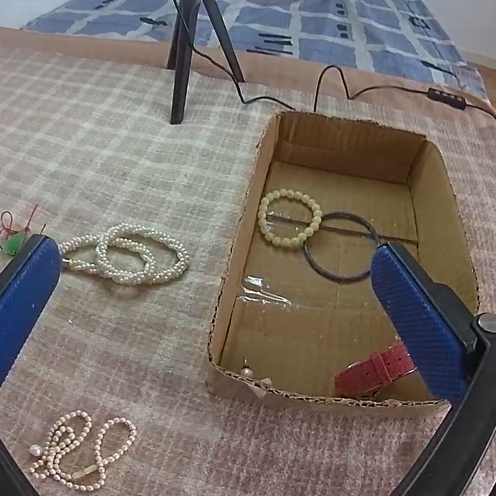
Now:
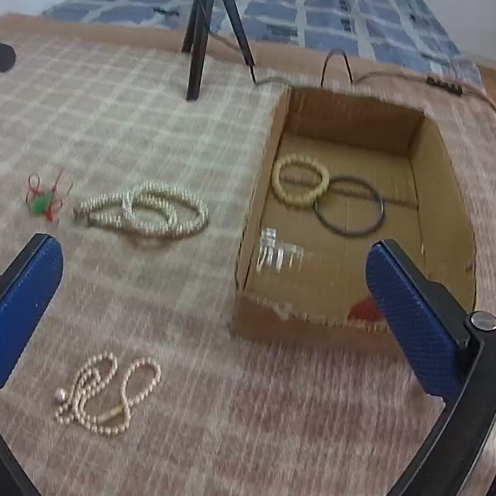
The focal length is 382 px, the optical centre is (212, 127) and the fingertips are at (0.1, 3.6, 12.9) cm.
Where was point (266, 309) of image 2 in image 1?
[242, 384]
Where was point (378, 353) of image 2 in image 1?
[366, 416]
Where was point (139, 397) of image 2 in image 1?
[113, 456]
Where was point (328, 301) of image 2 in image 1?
[315, 358]
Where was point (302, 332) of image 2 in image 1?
[283, 400]
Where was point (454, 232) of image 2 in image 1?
[456, 271]
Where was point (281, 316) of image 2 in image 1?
[257, 393]
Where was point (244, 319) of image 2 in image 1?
[221, 385]
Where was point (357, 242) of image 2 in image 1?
[351, 287]
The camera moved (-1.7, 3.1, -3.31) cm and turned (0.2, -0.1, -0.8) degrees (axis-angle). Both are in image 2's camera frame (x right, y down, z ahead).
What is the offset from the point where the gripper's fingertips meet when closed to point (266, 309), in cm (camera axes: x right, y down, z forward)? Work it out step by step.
Same point in image 1: (242, 384)
Lens distortion: too large to triangulate
Depth ≈ 20.1 cm
Right of the camera ≈ 3.1 cm
Down from the camera ≈ 10.5 cm
Offset = (right, down, depth) - fingertips = (3.1, 10.5, 20.1) - (0.1, 3.6, 12.9) = (3.0, 6.9, 7.2) cm
Is that point where the fingertips would close? no
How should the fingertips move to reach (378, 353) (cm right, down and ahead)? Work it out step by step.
Same point in image 1: (366, 416)
Lens distortion: too large to triangulate
Depth ≈ 21.4 cm
Right of the camera ≈ 11.6 cm
Down from the camera ≈ 15.8 cm
Offset = (right, down, depth) - fingertips = (11.6, 15.8, 21.4) - (0.1, 3.6, 12.9) = (11.5, 12.2, 8.5) cm
Is that point where the fingertips would close? no
